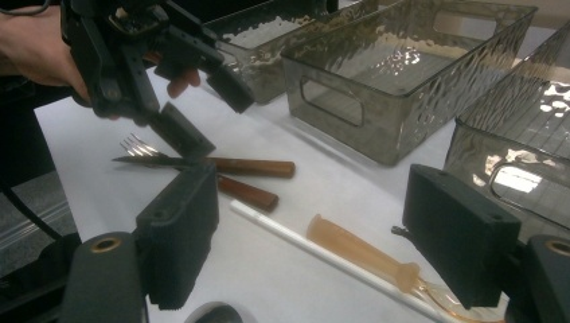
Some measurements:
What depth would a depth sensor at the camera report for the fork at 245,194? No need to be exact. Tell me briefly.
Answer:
259 millimetres.
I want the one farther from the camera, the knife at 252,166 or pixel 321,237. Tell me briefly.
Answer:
I think the knife at 252,166.
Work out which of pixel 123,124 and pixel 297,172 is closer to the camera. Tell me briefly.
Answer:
pixel 297,172
